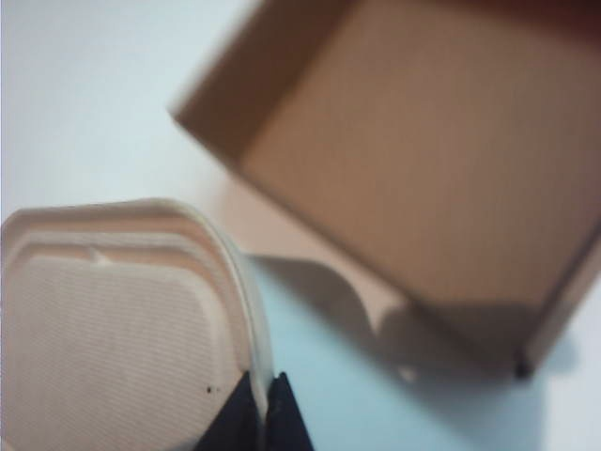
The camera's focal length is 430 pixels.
If I'm looking through this camera, how far away is the open brown box @ (413, 160)? Say it as you would aloud.
Two hundred forty-three millimetres.
What is the distance between the camera and the surface at (511, 396)? Say it as you would aloud.
One hundred eighty-eight millimetres.
Find the distance between the surface at (510, 64) and the camera. Say it as you would aloud.
Two hundred forty millimetres.
Camera-to-surface at (288, 356) range? Say it as you would aloud.
Two hundred thirty-three millimetres.
what is distance of the surface at (577, 37) to the camera
Say it as you would aloud.
Two hundred thirty millimetres.
Compute the norm of the vector from the surface at (511, 396) to the surface at (577, 37). Say it as you would aloud.
One hundred ninety millimetres.
